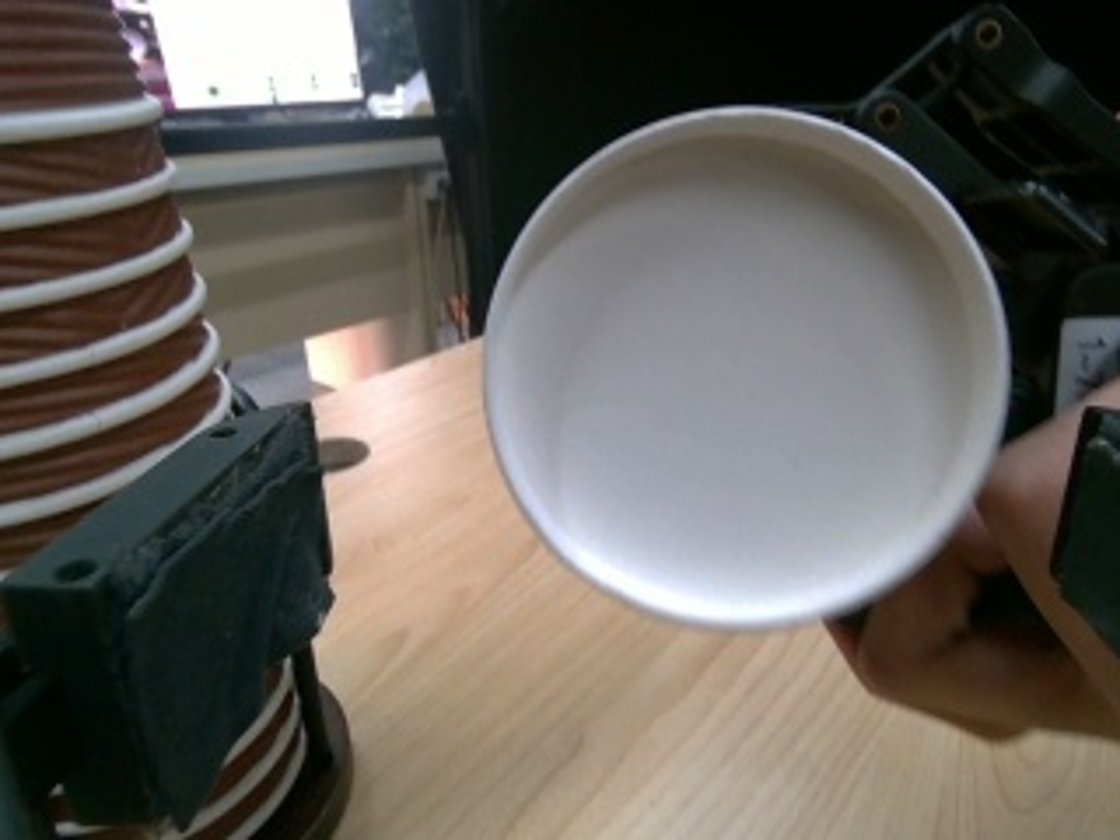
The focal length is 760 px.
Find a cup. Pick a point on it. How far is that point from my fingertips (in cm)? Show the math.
Where the fingertips would meet: at (677, 470), depth ≈ 11.4 cm
Cup: at (750, 341), depth ≈ 8.1 cm
Ahead = object depth - fingertip depth = 8.1 - 11.4 = -3.3 cm
Right of the fingertips ≈ 0.5 cm
Down from the fingertips ≈ -1.6 cm
Straight-line distance = √(ahead² + right² + down²) = √((-3.3)² + 0.5² + (-1.6)²) = 3.7 cm
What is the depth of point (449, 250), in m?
1.930
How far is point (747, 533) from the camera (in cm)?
8.1
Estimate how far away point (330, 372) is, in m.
2.282
